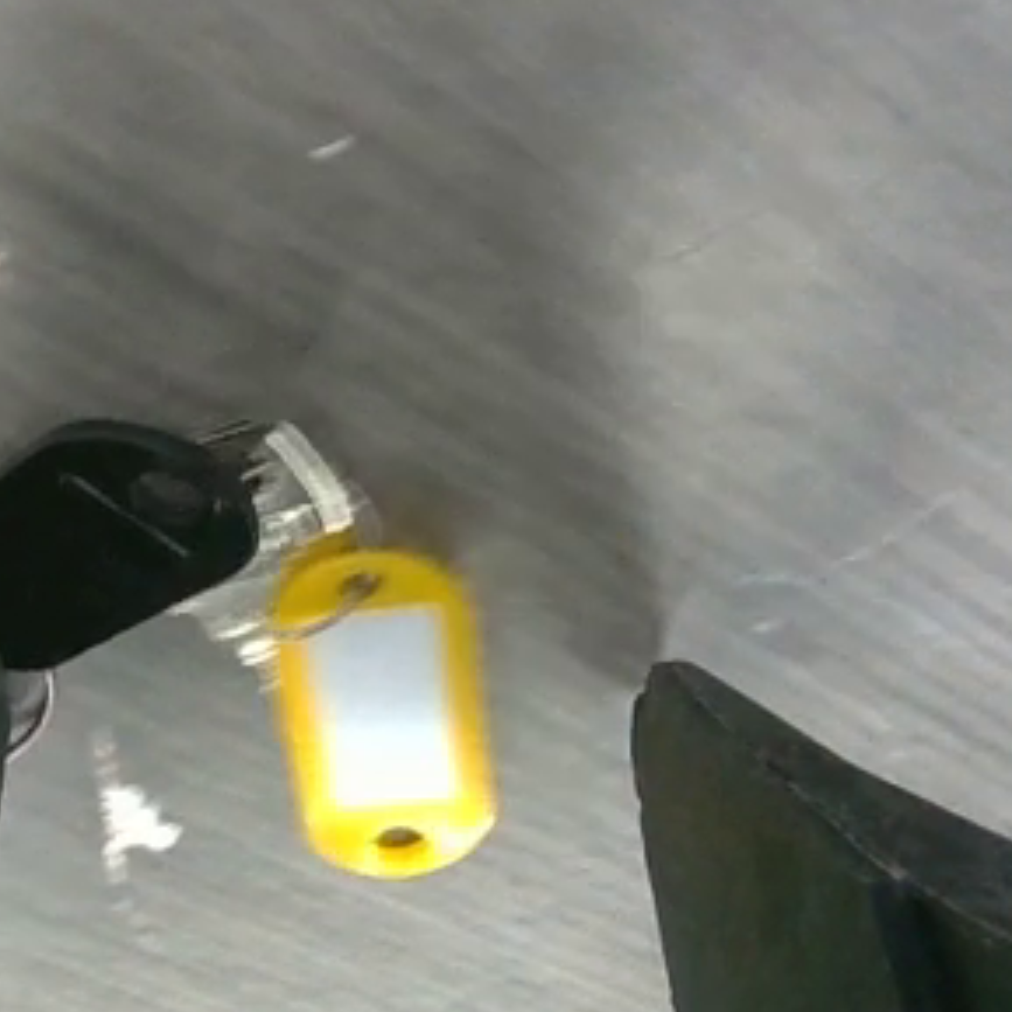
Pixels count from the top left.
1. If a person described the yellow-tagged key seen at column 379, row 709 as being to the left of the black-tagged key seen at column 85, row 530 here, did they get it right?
no
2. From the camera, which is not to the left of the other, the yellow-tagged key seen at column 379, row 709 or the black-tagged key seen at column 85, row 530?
the yellow-tagged key
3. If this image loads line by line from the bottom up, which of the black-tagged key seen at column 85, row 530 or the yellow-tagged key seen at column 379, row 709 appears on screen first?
the yellow-tagged key
